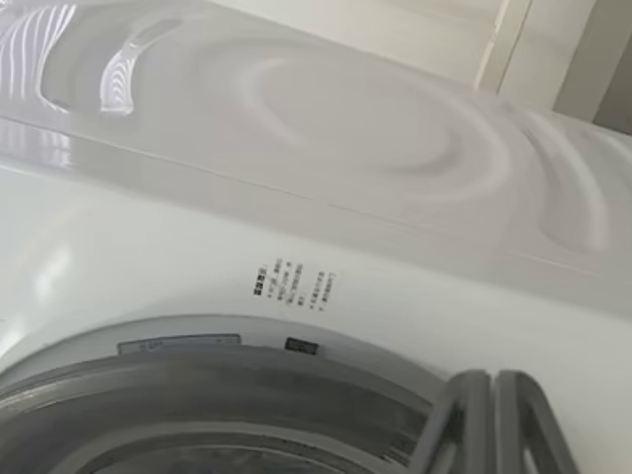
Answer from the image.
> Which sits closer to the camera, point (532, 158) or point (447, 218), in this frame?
Point (447, 218).
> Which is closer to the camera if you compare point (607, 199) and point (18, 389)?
Point (18, 389) sits closer.
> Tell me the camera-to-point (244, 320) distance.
Roughly 50.2 centimeters.
